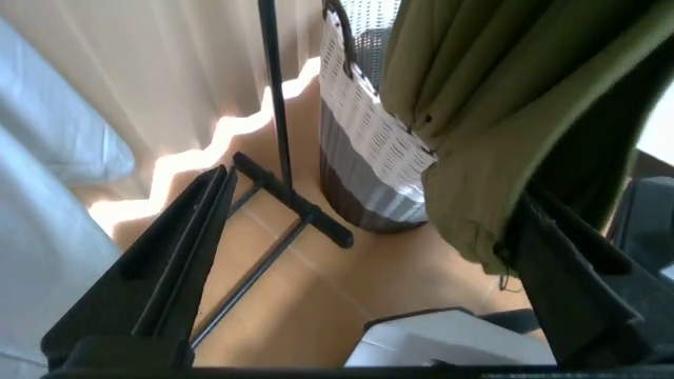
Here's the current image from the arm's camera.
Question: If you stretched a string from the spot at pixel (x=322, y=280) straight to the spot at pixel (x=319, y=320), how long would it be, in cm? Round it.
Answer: 9

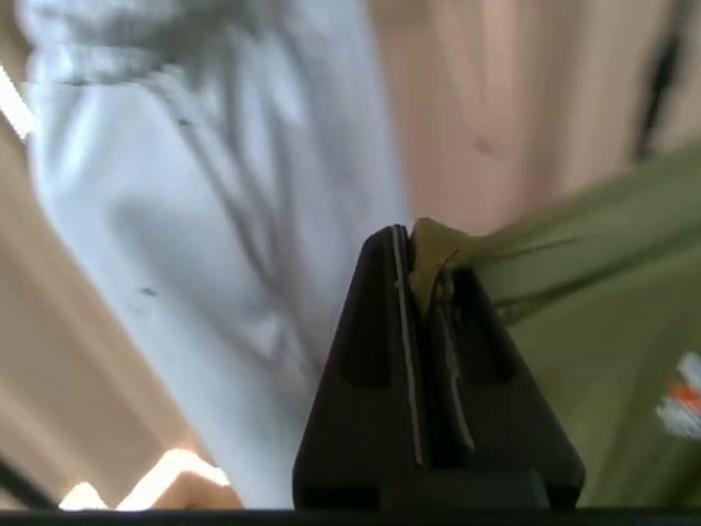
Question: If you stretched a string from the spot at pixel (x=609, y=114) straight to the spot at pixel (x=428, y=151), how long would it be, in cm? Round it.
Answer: 33

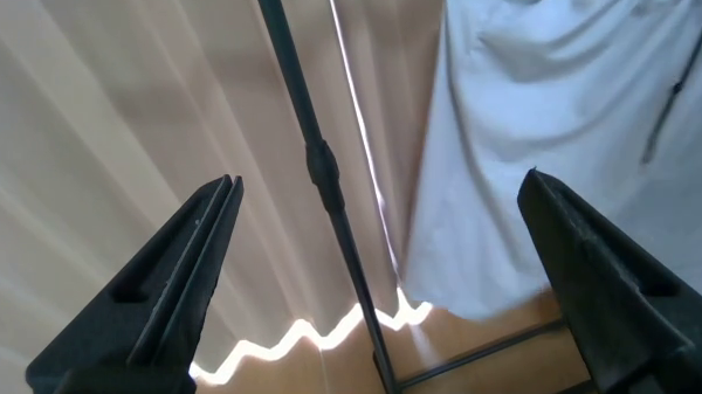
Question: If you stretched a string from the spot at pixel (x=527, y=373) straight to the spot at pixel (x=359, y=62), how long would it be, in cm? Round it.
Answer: 83

